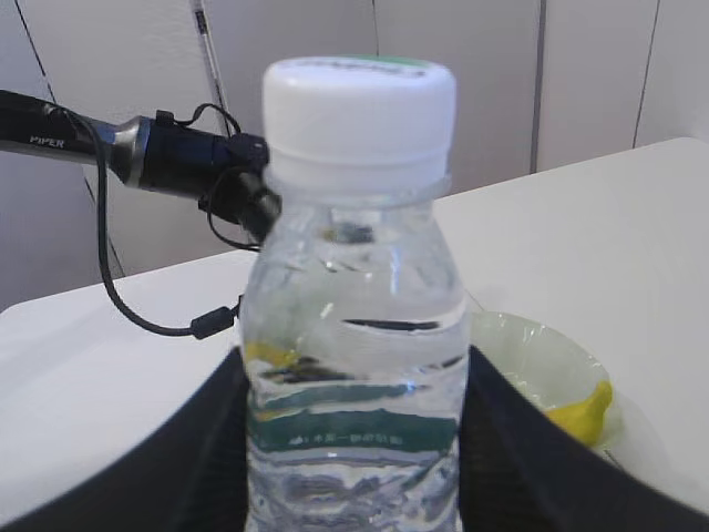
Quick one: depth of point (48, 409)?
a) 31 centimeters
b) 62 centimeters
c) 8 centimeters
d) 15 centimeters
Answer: b
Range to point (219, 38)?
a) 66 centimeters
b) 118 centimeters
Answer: b
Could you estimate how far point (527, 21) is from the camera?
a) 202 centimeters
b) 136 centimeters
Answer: b
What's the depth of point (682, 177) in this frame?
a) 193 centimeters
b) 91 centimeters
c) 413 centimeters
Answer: b
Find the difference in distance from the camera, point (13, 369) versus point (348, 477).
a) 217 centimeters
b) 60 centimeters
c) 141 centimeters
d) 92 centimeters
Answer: b
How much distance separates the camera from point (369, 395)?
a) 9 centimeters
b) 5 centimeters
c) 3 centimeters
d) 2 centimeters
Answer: a
